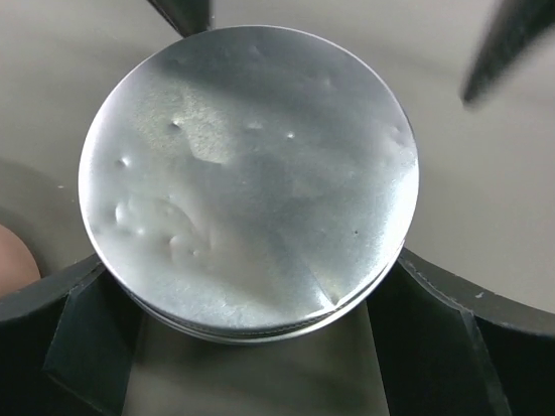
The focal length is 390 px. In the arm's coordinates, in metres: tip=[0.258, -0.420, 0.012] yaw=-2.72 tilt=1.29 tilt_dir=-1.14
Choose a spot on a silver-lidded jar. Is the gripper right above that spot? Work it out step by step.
Silver-lidded jar: at (250, 167)
Where the gripper would land: (254, 238)
Offset right in the image ≈ 0.002 m
Offset up in the image ≈ -0.002 m
Image right, in the arm's axes = (cos(yaw), sin(yaw)) = (cos(-2.72), sin(-2.72)) = (-0.912, -0.409)
Image up, in the arm's axes = (-sin(yaw), cos(yaw)) = (0.409, -0.912)
Move = offset right × image right + offset up × image up = 0.002 × (-0.912, -0.409) + (-0.002) × (0.409, -0.912) = (-0.003, 0.001) m
Goal = tip + move = (0.258, -0.420) + (-0.003, 0.001) = (0.255, -0.419) m
Distance to move = √((-0.003)² + 0.001²) = 0.003 m
Lined up (within 0.02 m)? 0.003 < 0.02, so yes
